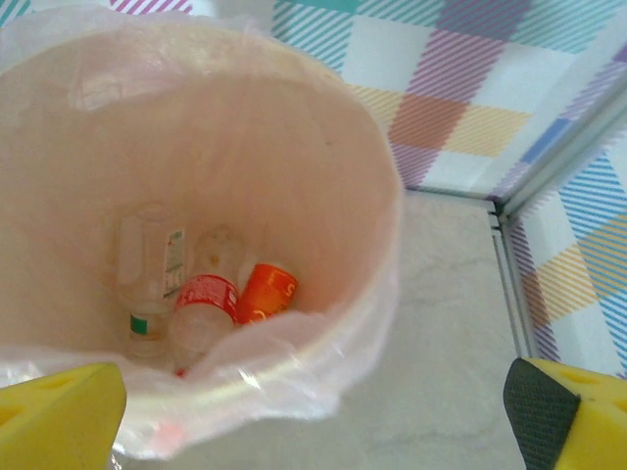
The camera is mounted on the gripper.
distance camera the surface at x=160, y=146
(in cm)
It's about 36cm away.

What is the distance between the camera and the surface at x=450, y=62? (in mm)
Maybe 453mm.

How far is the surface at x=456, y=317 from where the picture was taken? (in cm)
Looks like 53cm.

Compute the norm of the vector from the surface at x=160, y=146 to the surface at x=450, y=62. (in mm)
Looks like 343mm.

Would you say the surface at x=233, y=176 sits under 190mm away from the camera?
No

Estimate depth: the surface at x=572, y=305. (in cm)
Roughly 52cm.

